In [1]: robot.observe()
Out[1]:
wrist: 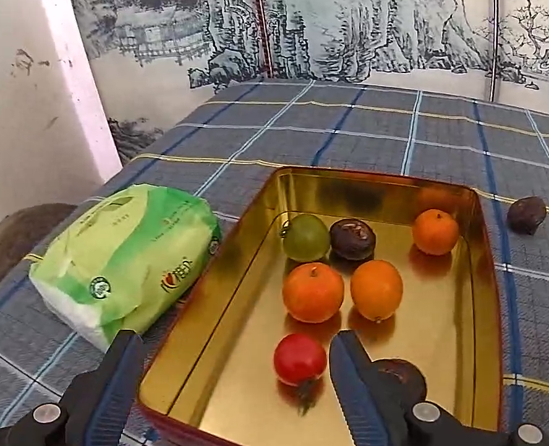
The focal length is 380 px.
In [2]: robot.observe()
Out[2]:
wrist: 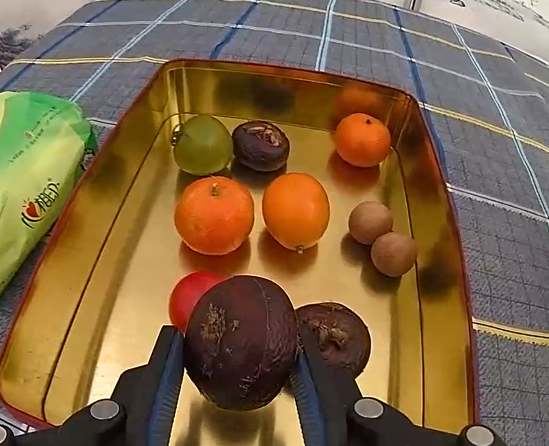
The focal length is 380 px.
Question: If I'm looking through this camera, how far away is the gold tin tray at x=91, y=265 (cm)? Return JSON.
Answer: {"value_cm": 18.2}

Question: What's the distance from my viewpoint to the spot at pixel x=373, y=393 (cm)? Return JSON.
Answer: {"value_cm": 16.3}

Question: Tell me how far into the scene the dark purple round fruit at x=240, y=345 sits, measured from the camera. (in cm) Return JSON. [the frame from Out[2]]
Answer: {"value_cm": 10.0}

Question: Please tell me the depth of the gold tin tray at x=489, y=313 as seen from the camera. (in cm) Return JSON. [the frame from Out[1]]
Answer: {"value_cm": 19.7}

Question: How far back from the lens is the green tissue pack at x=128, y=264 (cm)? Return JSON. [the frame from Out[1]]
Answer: {"value_cm": 24.6}

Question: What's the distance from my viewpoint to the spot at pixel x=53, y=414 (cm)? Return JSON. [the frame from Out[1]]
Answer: {"value_cm": 6.4}

